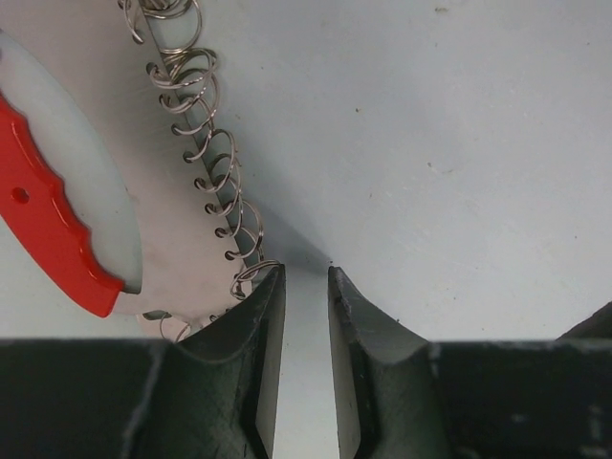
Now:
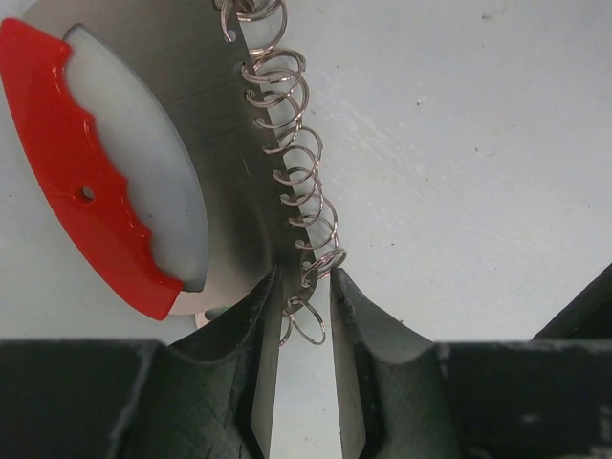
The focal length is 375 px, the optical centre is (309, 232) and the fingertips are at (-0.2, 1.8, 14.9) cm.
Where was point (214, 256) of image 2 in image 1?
[146, 259]
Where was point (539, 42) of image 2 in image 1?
[509, 42]
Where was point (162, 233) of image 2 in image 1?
[97, 233]
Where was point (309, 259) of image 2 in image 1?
[241, 268]
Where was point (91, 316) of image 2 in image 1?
[41, 308]
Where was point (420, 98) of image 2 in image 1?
[360, 103]
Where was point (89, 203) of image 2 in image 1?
[26, 202]
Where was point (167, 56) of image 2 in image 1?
[81, 59]
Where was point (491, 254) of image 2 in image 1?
[450, 283]
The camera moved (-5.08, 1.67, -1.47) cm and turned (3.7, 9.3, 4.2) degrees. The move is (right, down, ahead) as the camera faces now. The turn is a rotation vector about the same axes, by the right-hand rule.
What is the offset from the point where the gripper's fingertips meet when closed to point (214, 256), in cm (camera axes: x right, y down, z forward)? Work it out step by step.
Match in image 1: (146, 259)
Lens distortion: small
Corrected for the turn = (146, 259) rotated by (-3.7, -9.3, -4.2) degrees = (69, 303)
Disparity in x = 69 - 214 = -145 px
Pixels from centre = 69 - 309 = -240 px
Depth = (focal length * move right - pixels from centre * move ahead) / disparity = (375 * (-5.08) - (-240) * (-1.47)) / (-145) = (-1905 - 352.8) / (-145) = -2257.8 / (-145) = 15.6 cm
Right of the camera = (x - centre x) * depth / focal length = (214 - 309) * 15.6 / 375 = -4.0 cm
Down from the camera = (y - centre y) * depth / focal length = (256 - 232) * 15.6 / 375 = 1.0 cm
Offset = (right, down, depth) - fingertips = (-4.0, 1.0, 15.6) - (-0.2, 1.8, 14.9) = (-3.8, -0.8, 0.7) cm
Between the fingers? maybe
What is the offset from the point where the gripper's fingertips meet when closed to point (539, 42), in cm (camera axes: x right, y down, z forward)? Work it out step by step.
Match in image 1: (509, 42)
Lens distortion: small
Corrected for the turn = (509, 42) rotated by (-3.7, -9.3, -4.2) degrees = (420, 72)
Disparity in x = 420 - 539 = -119 px
Pixels from centre = 420 - 309 = 111 px
Depth = (focal length * move right - pixels from centre * move ahead) / disparity = (375 * (-5.08) - 111 * (-1.47)) / (-119) = (-1905 - (-163.17)) / (-119) = -1741.83 / (-119) = 14.6 cm
Right of the camera ≈ 9.1 cm
Down from the camera ≈ -7.5 cm
Offset = (right, down, depth) - fingertips = (9.1, -7.5, 14.6) - (-0.2, 1.8, 14.9) = (9.3, -9.3, -0.3) cm
Between the fingers? no
